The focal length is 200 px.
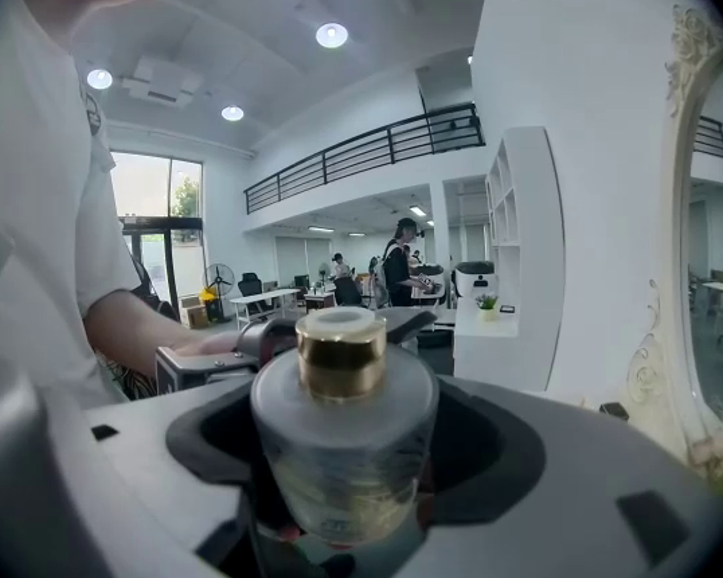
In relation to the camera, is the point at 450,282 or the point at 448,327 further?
the point at 450,282

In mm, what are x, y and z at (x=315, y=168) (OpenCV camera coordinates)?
(-978, -2600, 3892)

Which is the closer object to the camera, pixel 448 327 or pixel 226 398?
pixel 226 398

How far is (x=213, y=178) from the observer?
4091mm

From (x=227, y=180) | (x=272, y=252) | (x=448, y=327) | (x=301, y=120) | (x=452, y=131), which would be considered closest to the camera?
(x=448, y=327)

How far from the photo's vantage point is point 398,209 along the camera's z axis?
14.029 ft

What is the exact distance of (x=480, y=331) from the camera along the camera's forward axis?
3.648 feet

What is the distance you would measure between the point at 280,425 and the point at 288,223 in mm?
5618

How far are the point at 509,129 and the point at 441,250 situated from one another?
2269 mm

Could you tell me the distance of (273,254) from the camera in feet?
19.628

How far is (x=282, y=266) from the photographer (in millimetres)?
6155

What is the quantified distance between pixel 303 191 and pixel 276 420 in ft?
15.465

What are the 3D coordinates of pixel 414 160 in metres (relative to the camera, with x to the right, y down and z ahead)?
(0.889, -2.075, 2.916)

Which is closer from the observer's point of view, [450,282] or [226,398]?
[226,398]

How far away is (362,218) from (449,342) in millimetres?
3544

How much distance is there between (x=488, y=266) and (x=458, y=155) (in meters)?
1.831

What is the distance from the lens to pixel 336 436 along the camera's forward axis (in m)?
0.063

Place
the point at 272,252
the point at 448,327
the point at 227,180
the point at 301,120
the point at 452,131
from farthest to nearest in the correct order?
the point at 272,252 > the point at 227,180 > the point at 301,120 > the point at 452,131 > the point at 448,327

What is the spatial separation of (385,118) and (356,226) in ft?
9.285

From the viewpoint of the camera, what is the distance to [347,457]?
5.9 cm

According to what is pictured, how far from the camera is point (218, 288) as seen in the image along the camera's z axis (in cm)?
428.6

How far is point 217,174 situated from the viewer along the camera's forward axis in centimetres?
416.1

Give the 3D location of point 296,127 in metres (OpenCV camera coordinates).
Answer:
(-1.529, -3.921, 3.929)
